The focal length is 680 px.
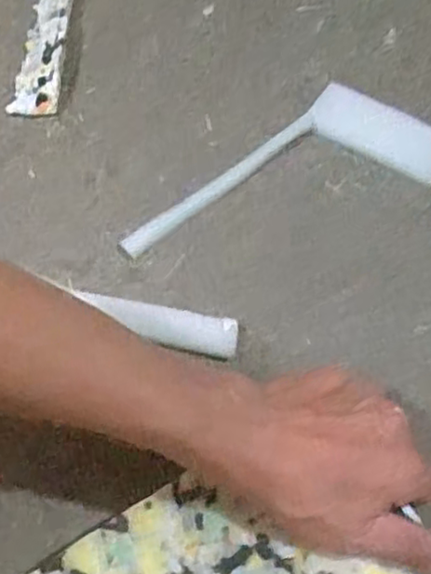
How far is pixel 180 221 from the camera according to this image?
1.679 ft

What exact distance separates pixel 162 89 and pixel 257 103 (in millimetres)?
82

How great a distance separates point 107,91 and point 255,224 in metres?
0.18

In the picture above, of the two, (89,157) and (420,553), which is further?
(89,157)

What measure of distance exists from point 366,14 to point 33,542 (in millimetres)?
528

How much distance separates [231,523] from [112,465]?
0.10 meters

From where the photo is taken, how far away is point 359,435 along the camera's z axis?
13.31 inches

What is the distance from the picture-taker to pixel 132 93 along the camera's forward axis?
581mm

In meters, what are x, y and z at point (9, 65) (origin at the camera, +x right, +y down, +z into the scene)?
(-0.175, -0.187, 0.580)

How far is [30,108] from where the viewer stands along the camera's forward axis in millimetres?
552

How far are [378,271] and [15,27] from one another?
0.38 m

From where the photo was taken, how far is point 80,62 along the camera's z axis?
0.58 meters

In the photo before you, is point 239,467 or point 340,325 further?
point 340,325

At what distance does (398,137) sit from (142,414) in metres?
0.38

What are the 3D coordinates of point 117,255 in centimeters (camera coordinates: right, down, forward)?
(-7.2, -2.3, 49.7)

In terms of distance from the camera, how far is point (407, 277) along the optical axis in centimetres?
51.1

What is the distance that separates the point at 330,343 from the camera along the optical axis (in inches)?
18.75

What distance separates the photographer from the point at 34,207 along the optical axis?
1.712ft

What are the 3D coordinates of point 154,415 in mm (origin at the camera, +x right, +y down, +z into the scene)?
(-27, 56, 294)

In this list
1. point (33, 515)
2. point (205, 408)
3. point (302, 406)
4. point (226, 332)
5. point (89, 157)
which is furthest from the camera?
point (89, 157)

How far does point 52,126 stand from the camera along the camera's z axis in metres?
0.55

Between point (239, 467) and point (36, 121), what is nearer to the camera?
point (239, 467)

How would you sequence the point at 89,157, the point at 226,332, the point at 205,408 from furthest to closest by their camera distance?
1. the point at 89,157
2. the point at 226,332
3. the point at 205,408
